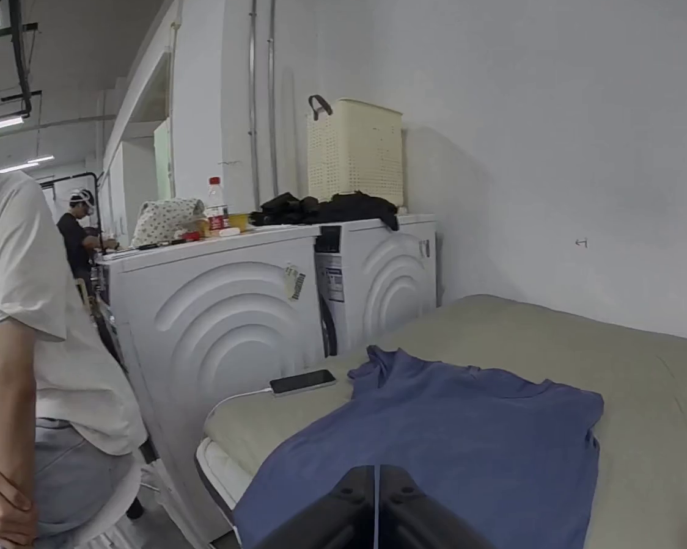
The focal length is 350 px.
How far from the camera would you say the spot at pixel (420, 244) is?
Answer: 53.1 in
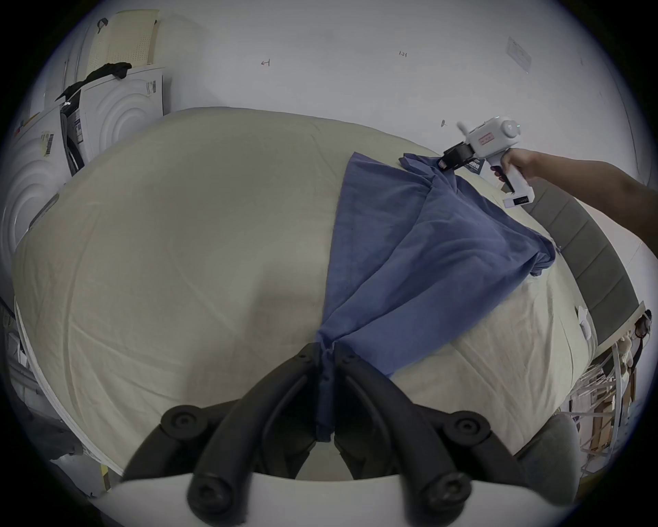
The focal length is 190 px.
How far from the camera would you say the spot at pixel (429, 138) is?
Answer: 33.3 in
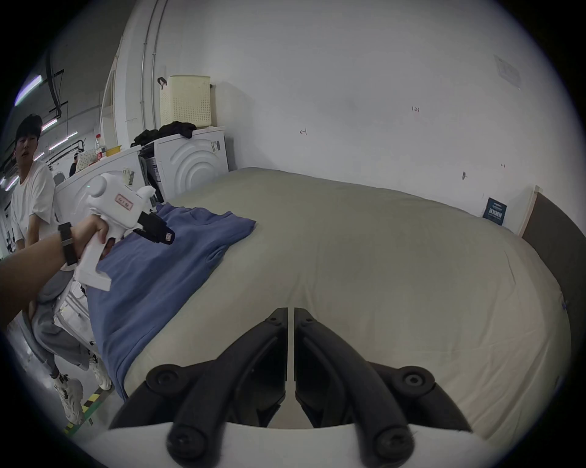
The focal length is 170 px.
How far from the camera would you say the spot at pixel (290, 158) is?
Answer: 42.9 in
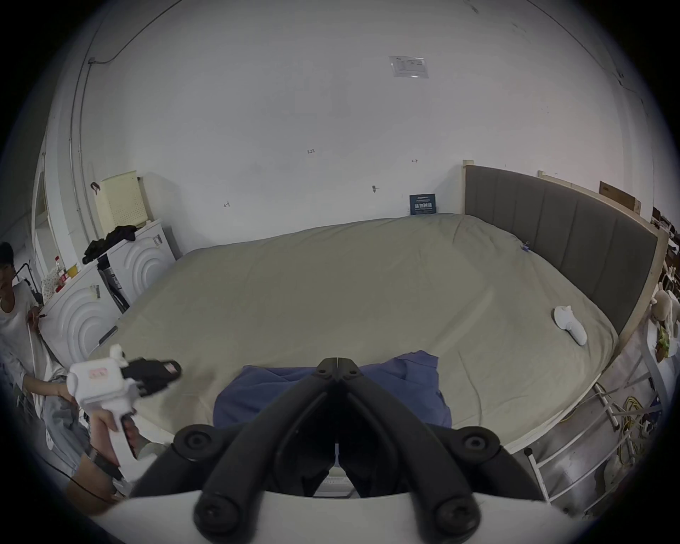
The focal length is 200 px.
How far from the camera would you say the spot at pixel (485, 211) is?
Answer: 33.5 in
